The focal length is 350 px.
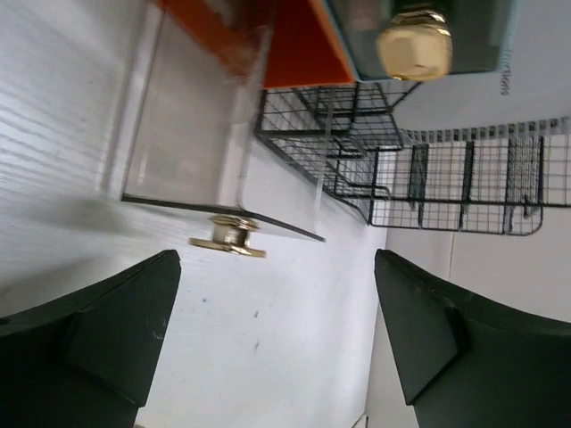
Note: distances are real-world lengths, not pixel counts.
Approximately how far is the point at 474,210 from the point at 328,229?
476 mm

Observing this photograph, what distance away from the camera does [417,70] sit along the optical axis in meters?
0.155

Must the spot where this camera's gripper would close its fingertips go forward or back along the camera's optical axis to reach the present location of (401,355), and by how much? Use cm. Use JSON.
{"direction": "back", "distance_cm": 3.6}

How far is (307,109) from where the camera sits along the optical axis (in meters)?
0.325

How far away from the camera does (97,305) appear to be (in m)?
0.087

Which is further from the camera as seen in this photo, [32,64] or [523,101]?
[523,101]

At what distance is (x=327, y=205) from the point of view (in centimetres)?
41.4

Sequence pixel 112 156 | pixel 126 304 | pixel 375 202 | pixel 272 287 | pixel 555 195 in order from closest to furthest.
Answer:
pixel 126 304, pixel 112 156, pixel 272 287, pixel 375 202, pixel 555 195

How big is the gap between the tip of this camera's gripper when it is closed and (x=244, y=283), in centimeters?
11.2

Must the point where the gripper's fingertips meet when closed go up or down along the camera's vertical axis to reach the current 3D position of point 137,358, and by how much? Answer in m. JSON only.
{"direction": "down", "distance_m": 0.027}

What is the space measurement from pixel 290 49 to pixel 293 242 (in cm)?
17.8

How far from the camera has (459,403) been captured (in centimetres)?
7.6

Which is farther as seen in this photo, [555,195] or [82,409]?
[555,195]

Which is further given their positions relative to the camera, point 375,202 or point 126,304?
point 375,202

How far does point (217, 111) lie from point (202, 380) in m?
0.165

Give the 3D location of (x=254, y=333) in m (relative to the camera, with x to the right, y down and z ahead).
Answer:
(-0.026, 0.089, 0.272)

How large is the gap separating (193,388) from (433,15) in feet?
0.743

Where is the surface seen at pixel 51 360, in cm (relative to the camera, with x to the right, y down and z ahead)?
(-4.8, 2.9, 7.0)

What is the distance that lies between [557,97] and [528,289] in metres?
0.520

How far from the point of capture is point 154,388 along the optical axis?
7.06 inches

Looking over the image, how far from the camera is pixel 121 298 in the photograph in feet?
0.321

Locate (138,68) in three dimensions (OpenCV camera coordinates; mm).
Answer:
(-67, -68, 156)

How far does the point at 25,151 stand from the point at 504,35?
0.624 ft

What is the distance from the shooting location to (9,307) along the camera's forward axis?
4.56 inches

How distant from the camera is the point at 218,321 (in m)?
0.227

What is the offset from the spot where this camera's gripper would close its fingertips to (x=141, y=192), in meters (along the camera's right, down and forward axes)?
(-0.063, -0.029, 0.013)

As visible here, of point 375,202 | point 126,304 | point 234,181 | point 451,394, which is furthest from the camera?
point 375,202
